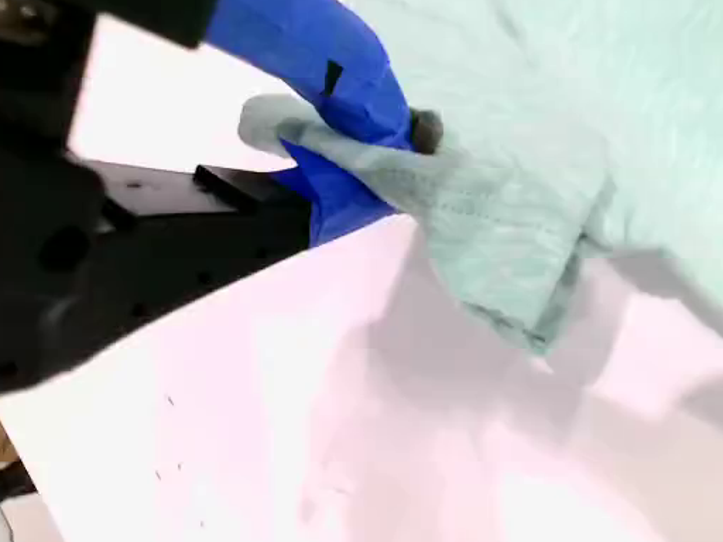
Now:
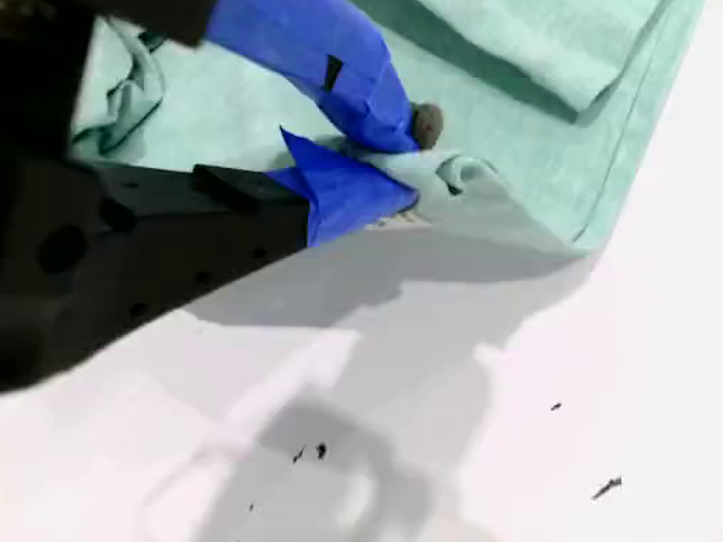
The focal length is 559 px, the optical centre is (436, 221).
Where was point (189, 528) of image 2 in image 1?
out of view
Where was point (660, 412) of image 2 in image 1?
out of view
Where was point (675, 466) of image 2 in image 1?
out of view
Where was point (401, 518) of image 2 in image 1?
out of view
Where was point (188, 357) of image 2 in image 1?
out of view
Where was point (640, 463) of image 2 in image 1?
out of view
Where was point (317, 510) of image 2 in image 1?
out of view
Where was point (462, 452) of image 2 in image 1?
out of view
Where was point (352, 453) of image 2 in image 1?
out of view
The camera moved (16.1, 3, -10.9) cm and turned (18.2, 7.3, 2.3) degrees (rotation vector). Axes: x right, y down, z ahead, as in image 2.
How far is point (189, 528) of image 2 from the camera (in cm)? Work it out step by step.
Match in image 1: out of view, so can't triangulate
Depth by eye ~ 13.8 cm
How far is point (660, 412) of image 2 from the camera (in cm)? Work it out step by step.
Match in image 1: out of view, so can't triangulate
Depth by eye ~ 9.3 cm
